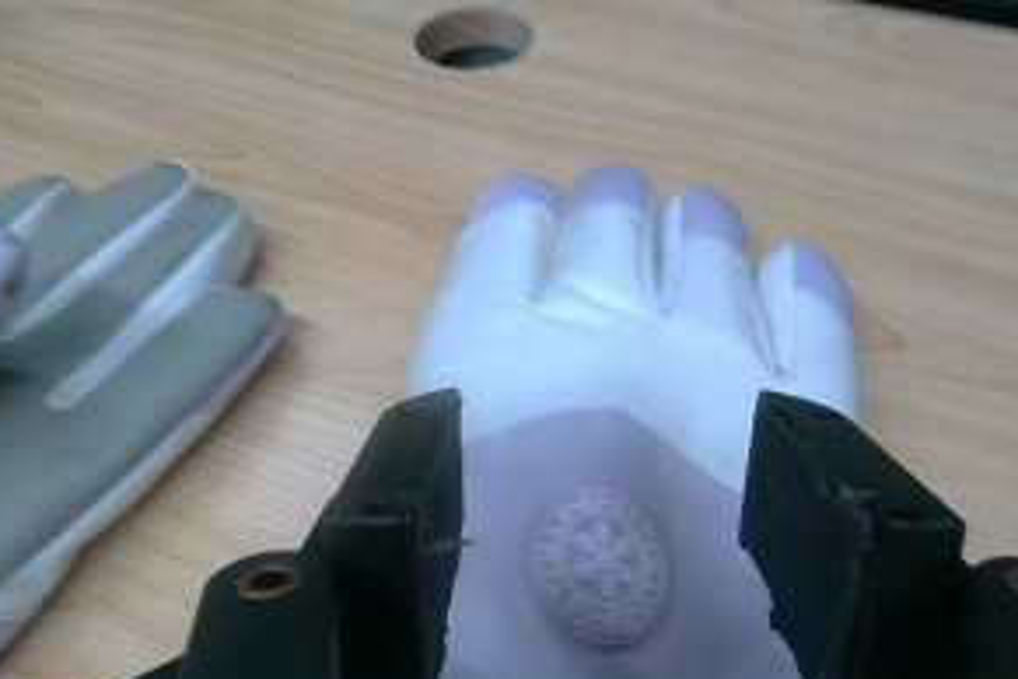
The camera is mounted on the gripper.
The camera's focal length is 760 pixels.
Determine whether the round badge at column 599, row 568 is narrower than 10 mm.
No
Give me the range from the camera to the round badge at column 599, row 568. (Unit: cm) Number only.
12.2
